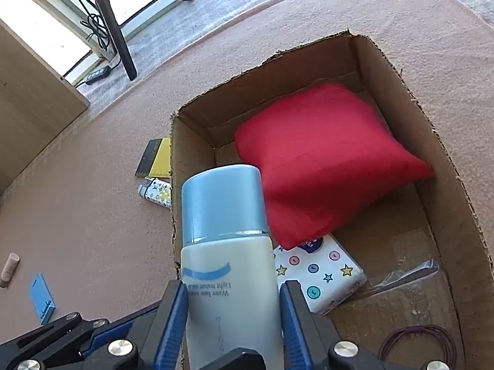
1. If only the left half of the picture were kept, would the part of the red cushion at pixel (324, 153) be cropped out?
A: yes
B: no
A
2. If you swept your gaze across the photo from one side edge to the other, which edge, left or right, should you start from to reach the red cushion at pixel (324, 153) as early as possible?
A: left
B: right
B
